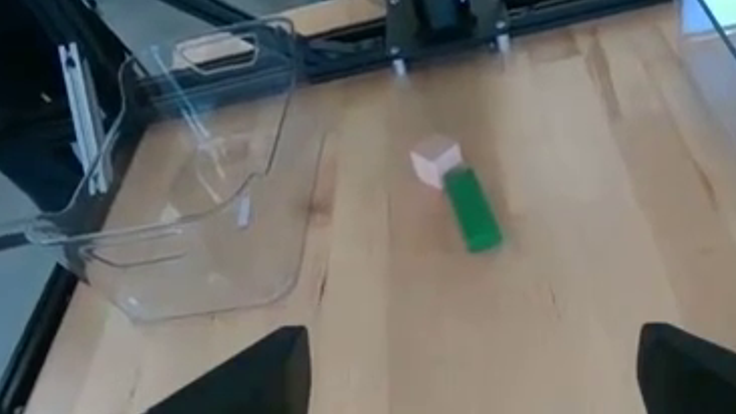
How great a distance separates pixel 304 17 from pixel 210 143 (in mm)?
227

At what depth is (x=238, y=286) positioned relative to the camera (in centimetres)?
47.5

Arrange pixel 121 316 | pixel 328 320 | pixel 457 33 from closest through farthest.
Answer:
pixel 328 320
pixel 121 316
pixel 457 33

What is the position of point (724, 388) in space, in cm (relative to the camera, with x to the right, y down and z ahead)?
(4.5, 2.3, 7.6)

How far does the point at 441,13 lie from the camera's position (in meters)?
0.653

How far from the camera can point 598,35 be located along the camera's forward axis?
0.617 m

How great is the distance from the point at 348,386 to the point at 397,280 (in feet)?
0.294

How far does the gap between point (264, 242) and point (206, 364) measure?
0.315 feet

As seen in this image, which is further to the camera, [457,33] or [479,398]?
[457,33]

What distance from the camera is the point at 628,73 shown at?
563 millimetres

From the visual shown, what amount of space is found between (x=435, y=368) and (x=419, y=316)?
0.148 feet

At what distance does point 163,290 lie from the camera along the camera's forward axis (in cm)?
47.9

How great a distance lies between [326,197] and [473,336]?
20.3cm

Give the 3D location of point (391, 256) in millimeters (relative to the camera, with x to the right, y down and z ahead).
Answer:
(18, 38, 487)

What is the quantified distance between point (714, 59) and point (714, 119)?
7.9cm

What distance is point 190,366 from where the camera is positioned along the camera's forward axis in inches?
18.35

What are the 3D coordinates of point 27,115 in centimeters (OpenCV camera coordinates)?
(-40.5, -10.8, 81.3)

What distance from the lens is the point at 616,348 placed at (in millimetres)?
373

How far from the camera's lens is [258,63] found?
0.673 m

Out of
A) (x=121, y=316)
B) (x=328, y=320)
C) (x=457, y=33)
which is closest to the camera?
(x=328, y=320)

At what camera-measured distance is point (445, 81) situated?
25.13 inches

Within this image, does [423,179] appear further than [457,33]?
No

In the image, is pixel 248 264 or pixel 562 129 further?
pixel 562 129
